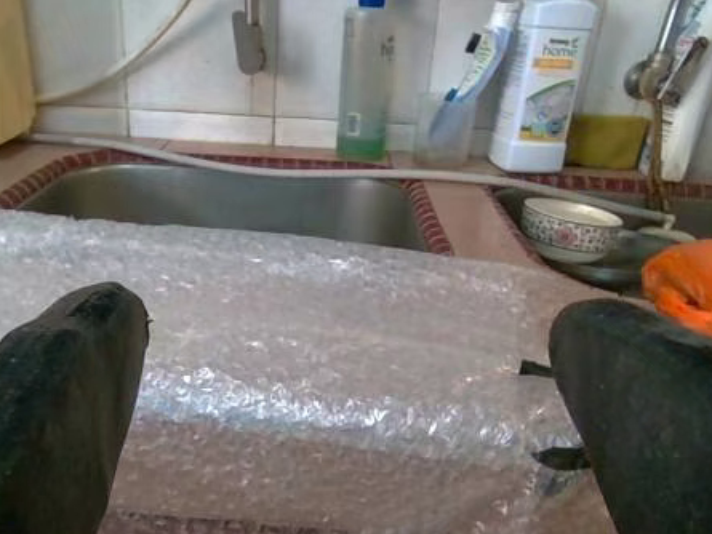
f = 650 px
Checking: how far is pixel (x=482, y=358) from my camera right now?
35.3 centimeters
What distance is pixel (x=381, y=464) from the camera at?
31.2 centimeters
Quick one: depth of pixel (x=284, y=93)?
81.8 centimeters
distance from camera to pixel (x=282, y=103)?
82.3 centimeters
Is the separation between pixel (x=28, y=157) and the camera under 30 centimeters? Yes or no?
No
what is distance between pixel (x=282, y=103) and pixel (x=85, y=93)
25.6 centimeters
